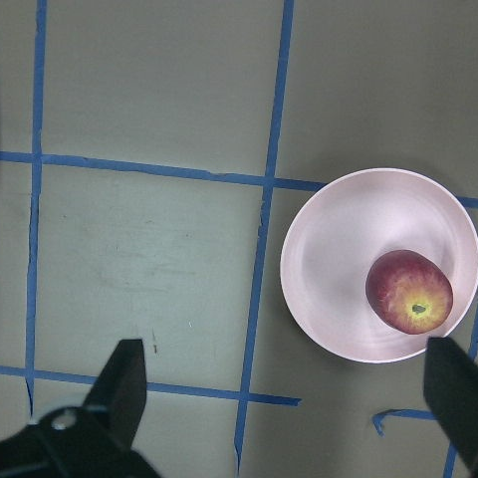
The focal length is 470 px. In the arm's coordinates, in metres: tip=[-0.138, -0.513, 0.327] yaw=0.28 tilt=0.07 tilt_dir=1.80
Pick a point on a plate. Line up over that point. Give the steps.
Plate: pixel (333, 248)
Where the gripper would land: (267, 231)
Gap right in the image ≈ 0.067 m
Gap up in the image ≈ -0.018 m
Image right, in the arm's axes = (cos(yaw), sin(yaw)) = (cos(0.28), sin(0.28)) = (0.961, 0.276)
Image up, in the arm's axes = (-sin(yaw), cos(yaw)) = (-0.276, 0.961)
Move = gap right × image right + gap up × image up = 0.067 × (0.961, 0.276) + (-0.018) × (-0.276, 0.961) = (0.069, 0.001) m
Goal = tip + move = (-0.138, -0.513) + (0.069, 0.001) = (-0.069, -0.512) m
Length of the move = √(0.069² + 0.001²) = 0.069 m
Lined up to begin with (within 0.02 m)? 0.069 ≥ 0.02, so no
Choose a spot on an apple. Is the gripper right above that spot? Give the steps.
Apple: pixel (408, 291)
Where the gripper would land: (267, 231)
Gap right in the image ≈ 0.124 m
Gap up in the image ≈ -0.046 m
Image right, in the arm's axes = (cos(yaw), sin(yaw)) = (cos(0.28), sin(0.28)) = (0.961, 0.276)
Image up, in the arm's axes = (-sin(yaw), cos(yaw)) = (-0.276, 0.961)
Move = gap right × image right + gap up × image up = 0.124 × (0.961, 0.276) + (-0.046) × (-0.276, 0.961) = (0.132, -0.010) m
Goal = tip + move = (-0.138, -0.513) + (0.132, -0.010) = (-0.006, -0.523) m
Length of the move = √(0.132² + (-0.010)²) = 0.132 m
Lined up (within 0.02 m)? 0.132 ≥ 0.02, so no
